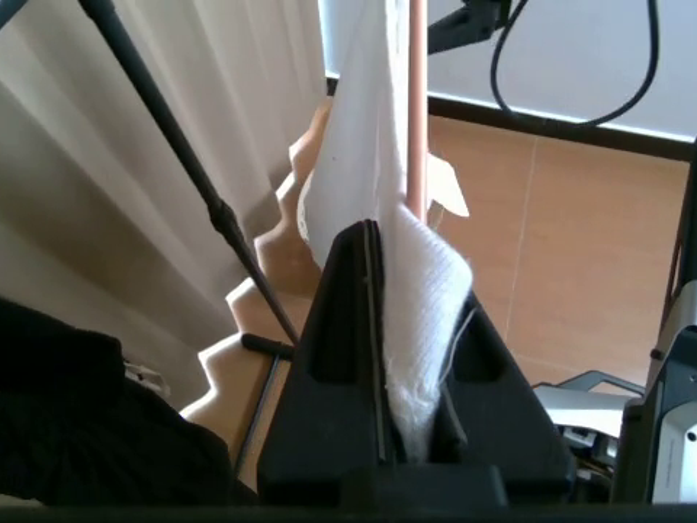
Distance between pixel (x=455, y=228) and pixel (x=452, y=141) please
A: 0.7 meters
B: 1.5 meters
C: 0.4 meters
C
Is it more than 0.86 meters from the camera to pixel (x=455, y=228)?
A: No
B: Yes
B
What is the depth value of pixel (x=603, y=214)?
A: 2.4 meters
B: 1.5 meters
B
